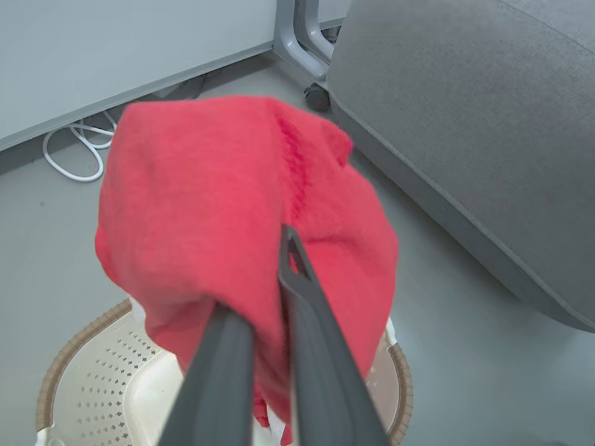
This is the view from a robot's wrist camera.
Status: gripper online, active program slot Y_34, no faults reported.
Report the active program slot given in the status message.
Y_34
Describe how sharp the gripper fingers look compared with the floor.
The fingers are blurrier
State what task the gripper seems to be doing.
Moving a red cloth to or from a basket
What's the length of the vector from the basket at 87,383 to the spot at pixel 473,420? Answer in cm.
46.6
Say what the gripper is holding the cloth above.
A light-coloured basket with a tan rim
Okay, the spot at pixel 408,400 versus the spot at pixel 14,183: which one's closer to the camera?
spot at pixel 408,400
